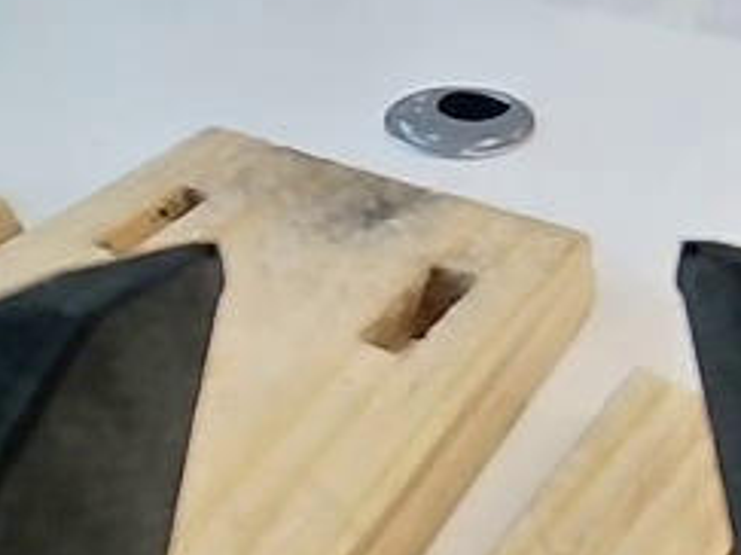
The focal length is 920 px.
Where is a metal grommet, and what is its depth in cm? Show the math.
Location: (440, 120)
Edge pixels: (385, 121), (535, 121)
Size in pixels = 535 - 385 = 150 px
Real size ~ 5.6 cm
Depth = focal length * real size / size in pixels = 920 * 5.6 / 150 = 34.3 cm
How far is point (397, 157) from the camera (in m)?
0.331
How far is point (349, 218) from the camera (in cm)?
25.0
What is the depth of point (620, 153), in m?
0.331
